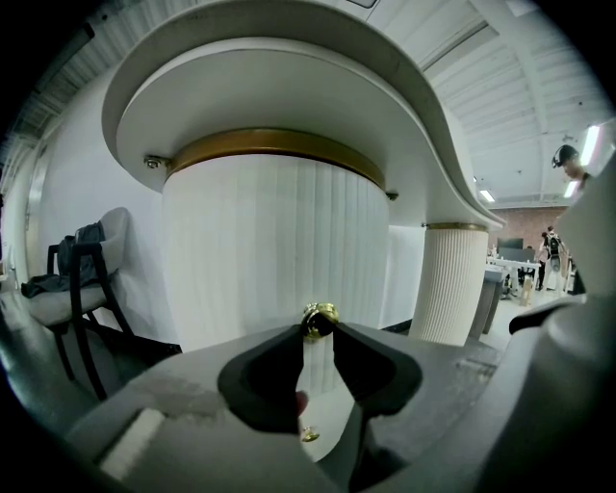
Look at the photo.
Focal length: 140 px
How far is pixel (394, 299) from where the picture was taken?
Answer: 838 millimeters
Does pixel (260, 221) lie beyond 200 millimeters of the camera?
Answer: no
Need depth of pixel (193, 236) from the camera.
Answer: 91 millimeters
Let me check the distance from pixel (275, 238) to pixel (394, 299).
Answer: 983 millimeters
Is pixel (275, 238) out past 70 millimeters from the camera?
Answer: yes
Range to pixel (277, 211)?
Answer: 101 millimeters
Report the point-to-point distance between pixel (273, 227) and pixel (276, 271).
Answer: 31 millimeters
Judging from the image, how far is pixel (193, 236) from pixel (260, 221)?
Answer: 52 millimeters
